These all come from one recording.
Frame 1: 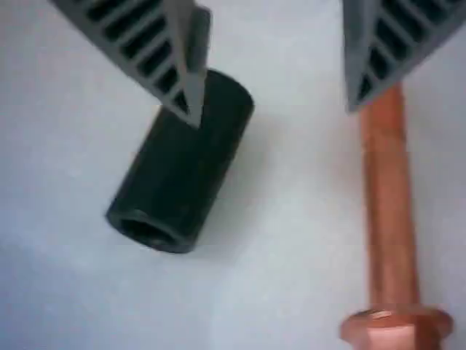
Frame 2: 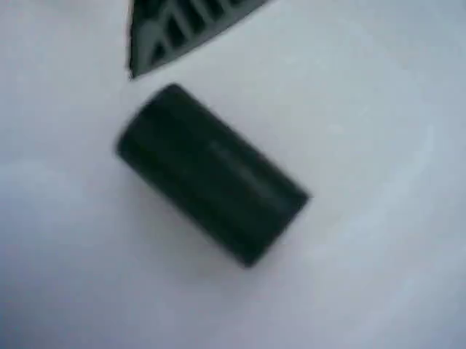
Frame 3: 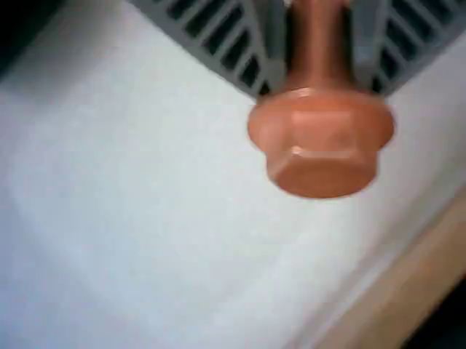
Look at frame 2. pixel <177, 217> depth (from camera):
18.0 centimeters
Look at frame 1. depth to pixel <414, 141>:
14.2 centimeters
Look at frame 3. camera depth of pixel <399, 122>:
12.6 centimeters
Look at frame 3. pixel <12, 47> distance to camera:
13.3 centimeters
